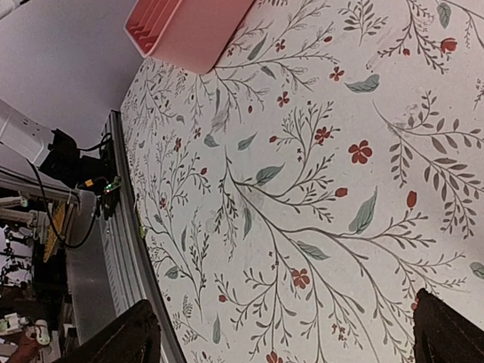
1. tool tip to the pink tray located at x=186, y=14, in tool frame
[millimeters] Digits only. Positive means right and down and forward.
(-105, -109, +276)
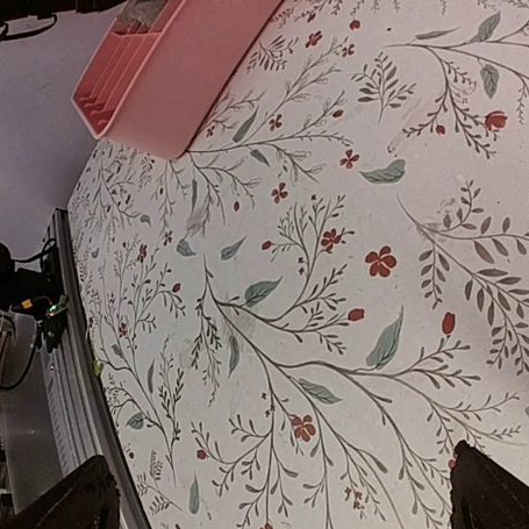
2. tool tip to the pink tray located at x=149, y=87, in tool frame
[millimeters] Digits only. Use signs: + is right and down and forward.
(-109, -105, +274)
